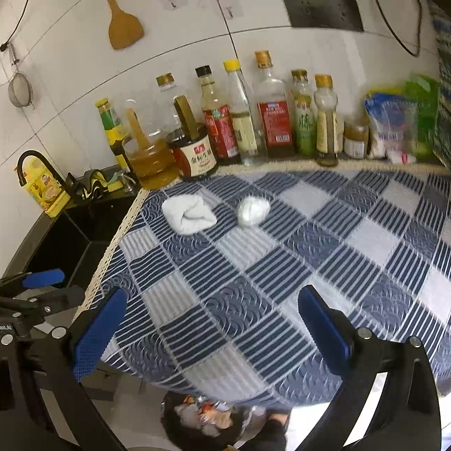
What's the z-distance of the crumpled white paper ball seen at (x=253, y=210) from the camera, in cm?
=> 32.4 centimetres
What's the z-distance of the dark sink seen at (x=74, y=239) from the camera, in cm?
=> 71.6 centimetres
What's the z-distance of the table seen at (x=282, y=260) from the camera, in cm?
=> 29.4 centimetres
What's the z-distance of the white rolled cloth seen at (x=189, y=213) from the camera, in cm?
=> 37.1 centimetres
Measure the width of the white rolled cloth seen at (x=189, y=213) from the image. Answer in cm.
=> 7.6 centimetres
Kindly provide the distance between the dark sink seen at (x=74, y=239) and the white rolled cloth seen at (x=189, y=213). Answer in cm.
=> 60.8 centimetres
